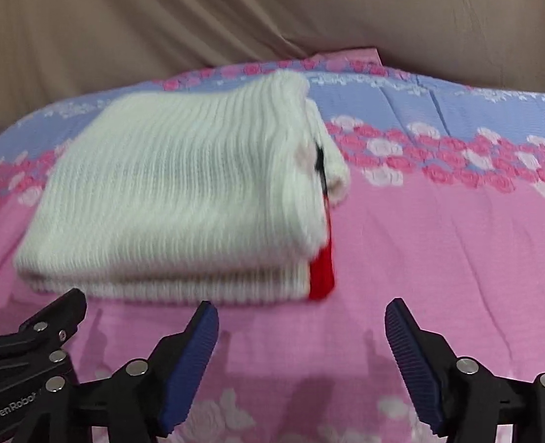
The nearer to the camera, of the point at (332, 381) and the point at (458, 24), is the point at (332, 381).
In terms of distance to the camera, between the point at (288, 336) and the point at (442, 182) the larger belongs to the point at (442, 182).
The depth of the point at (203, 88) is 41.7 cm.
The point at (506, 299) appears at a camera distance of 14.7 cm.
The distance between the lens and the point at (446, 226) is 20.1 cm.
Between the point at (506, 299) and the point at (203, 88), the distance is 44.2 cm.
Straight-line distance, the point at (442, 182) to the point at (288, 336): 19.4 cm.
